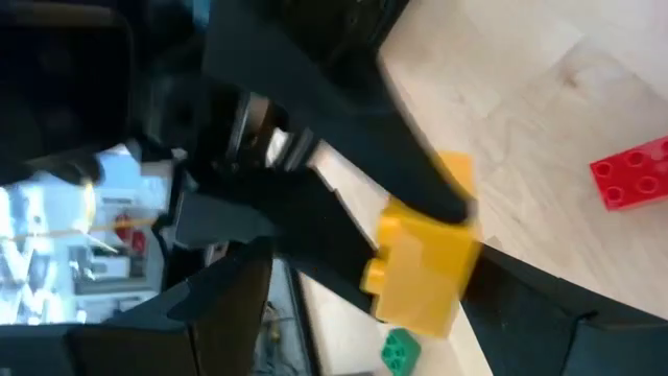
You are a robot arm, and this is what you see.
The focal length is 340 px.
Relative to the camera, the spot at pixel (252,280) sits at a depth of 0.082 meters.
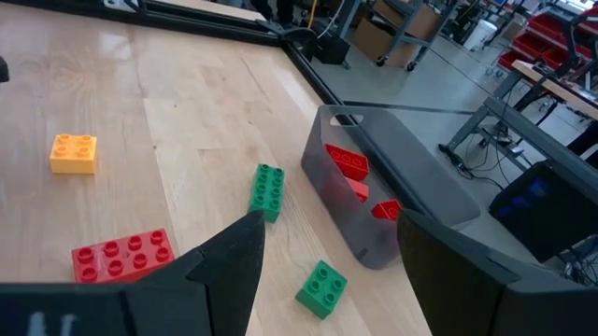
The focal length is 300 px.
Relative to the camera, the spot at pixel (269,194) sits at a depth of 0.319 meters.
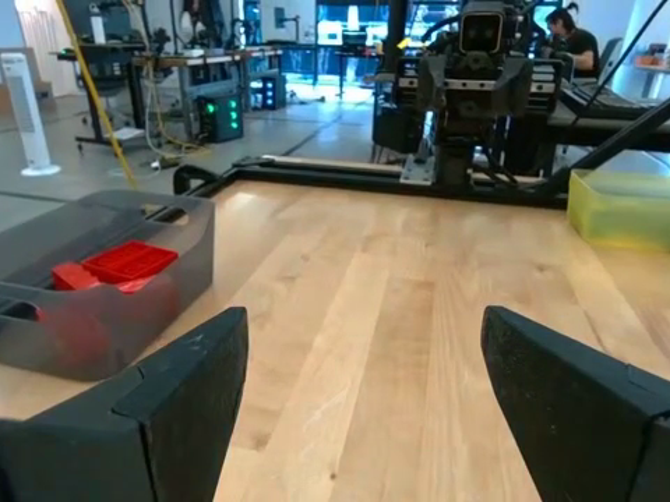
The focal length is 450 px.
Relative to the camera, the spot at pixel (187,62) sits at a depth of 4.461 meters.
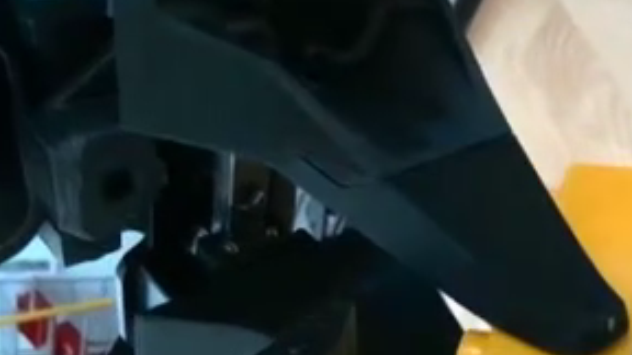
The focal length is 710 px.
Relative to the camera, the spot at pixel (102,14) sits at a depth of 0.135 meters.
